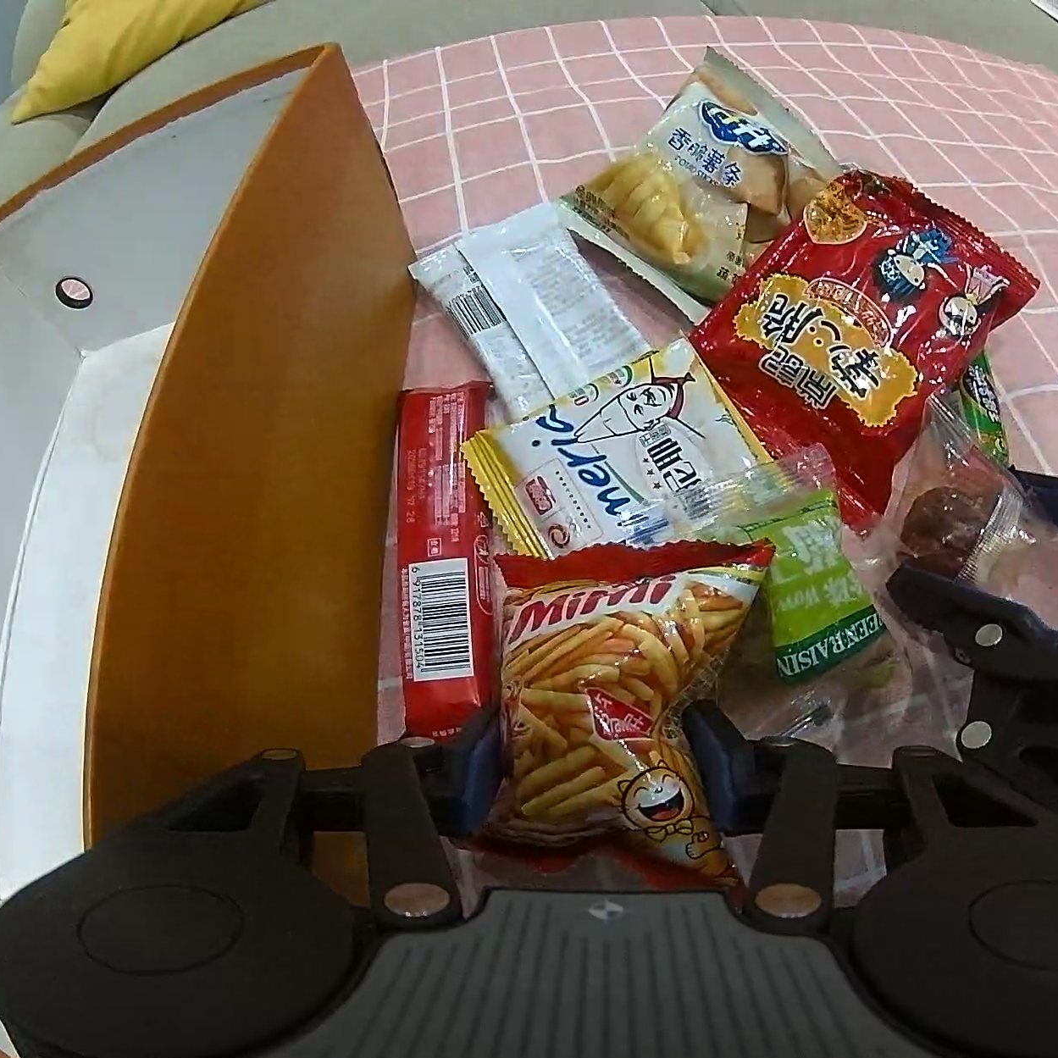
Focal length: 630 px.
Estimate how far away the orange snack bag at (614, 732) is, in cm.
13.7
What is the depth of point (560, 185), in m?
0.254
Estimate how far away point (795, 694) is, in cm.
15.2
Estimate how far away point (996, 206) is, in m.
0.246
